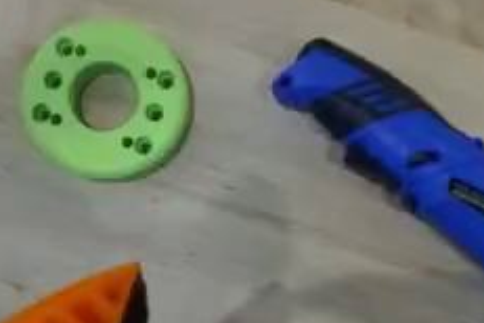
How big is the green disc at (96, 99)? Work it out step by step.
Real size ≈ 9.1 cm
Opposite edges: (22, 99), (191, 99)
Size in the image = 191 − 22 = 169 px
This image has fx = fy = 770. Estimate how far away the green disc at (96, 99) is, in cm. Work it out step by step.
Depth = focal length × real size ÷ size in the image = 770 × 9.1 ÷ 169 = 41.5 cm
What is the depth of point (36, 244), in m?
0.428
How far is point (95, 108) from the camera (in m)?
0.433
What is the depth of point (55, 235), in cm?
42.9
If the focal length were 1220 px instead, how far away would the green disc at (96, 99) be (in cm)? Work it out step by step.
Depth = focal length × real size ÷ size in the image = 1220 × 9.1 ÷ 169 = 65.7 cm
